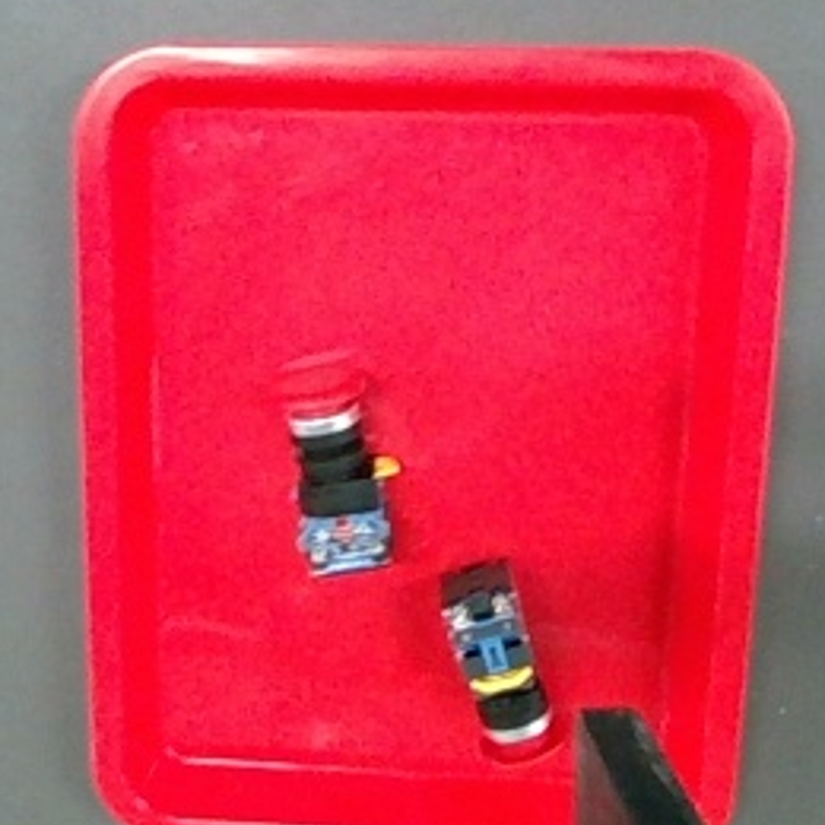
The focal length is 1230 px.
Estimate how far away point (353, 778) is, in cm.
53.4
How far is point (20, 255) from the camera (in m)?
0.505
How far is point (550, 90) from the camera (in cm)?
46.1
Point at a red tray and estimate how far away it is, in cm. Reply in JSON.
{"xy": [198, 347], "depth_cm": 50.4}
